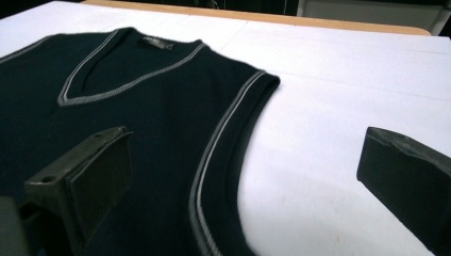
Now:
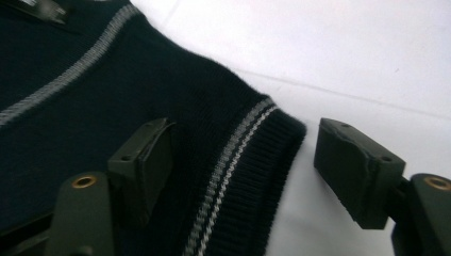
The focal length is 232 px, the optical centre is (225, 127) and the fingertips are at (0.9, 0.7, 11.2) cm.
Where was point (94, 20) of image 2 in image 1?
[185, 49]
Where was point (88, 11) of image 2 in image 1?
[183, 45]
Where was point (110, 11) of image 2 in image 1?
[194, 45]
